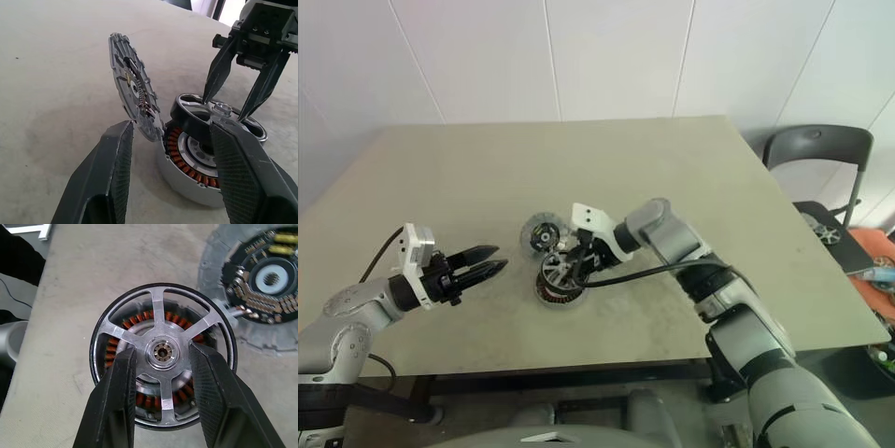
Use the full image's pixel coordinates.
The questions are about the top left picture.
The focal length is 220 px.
Depth check: is the motor housing located at (189, 184) in front of point (240, 53) from the camera's point of view? Reply YES or NO.
YES
Which one is closer up, point (261, 1) or point (212, 208)?
point (212, 208)
How far does point (248, 173) lie from the point of view of this shot?
0.065 m
Based on this photo, what's the distance between point (261, 1) and the motor housing located at (189, 184)?
0.169 m
Measure point (185, 132) to point (280, 72), straight line.
0.101 m
How far away does point (185, 132) sit from the point where this was shot?
0.184 m
Taking depth into account, what's the distance between point (248, 173) and point (212, 208)?
0.116 m
How far back from the lens is point (280, 72)?
0.194 m
